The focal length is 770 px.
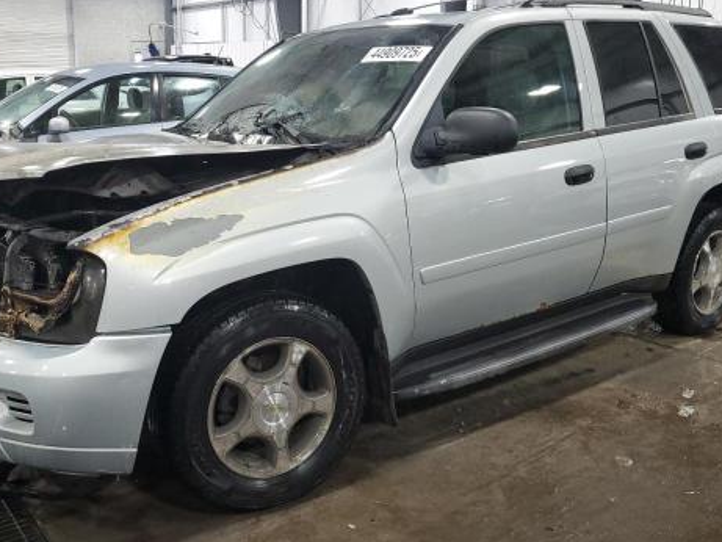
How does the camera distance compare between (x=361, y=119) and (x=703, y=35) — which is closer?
(x=361, y=119)

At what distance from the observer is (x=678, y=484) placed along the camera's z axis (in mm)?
2984

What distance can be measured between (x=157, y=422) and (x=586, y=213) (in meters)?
2.02

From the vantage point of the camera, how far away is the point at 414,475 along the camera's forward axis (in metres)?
3.03

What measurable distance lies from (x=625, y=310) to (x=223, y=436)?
2179 millimetres

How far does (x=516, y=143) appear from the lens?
2.88 meters

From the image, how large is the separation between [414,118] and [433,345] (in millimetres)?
913

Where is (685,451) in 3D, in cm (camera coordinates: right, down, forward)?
(135, 75, 324)

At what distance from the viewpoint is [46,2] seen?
20.5 m

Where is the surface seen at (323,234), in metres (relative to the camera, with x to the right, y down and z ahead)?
(-0.13, -0.13, 2.60)

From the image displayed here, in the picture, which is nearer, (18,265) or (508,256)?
(18,265)

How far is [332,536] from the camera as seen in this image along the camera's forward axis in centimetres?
264

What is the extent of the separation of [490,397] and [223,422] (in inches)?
59.6

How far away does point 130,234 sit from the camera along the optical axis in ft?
7.71

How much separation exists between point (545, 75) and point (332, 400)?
1.70m

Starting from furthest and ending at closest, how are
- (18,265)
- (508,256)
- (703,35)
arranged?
(703,35) → (508,256) → (18,265)

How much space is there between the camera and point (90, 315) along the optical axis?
2302 millimetres

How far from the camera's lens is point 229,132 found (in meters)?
3.39

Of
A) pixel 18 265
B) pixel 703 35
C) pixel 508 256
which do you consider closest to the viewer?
pixel 18 265

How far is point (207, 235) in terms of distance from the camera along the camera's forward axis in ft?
7.92

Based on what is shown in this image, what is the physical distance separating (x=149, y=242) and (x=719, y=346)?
3.45 metres

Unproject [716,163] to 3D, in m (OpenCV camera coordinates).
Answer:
(1.85, -0.56, 4.00)

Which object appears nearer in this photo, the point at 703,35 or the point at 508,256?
the point at 508,256
